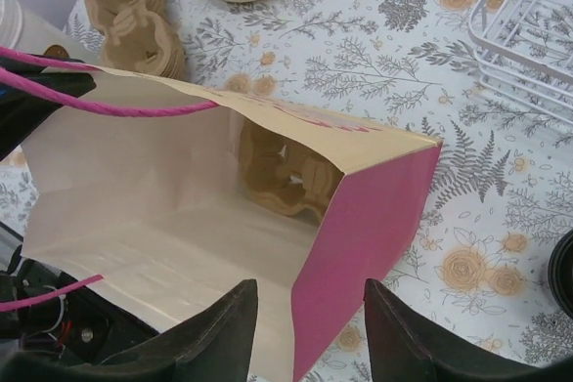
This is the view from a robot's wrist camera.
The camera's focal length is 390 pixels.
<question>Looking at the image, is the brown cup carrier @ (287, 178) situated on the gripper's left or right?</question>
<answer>left</answer>
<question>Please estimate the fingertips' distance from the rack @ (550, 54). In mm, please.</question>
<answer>409</answer>
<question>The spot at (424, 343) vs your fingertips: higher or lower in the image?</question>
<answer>lower</answer>
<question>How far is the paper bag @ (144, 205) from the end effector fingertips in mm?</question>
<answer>225</answer>
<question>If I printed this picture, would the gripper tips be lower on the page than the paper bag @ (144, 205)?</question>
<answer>yes</answer>
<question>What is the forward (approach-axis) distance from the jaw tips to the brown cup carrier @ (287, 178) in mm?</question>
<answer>247</answer>
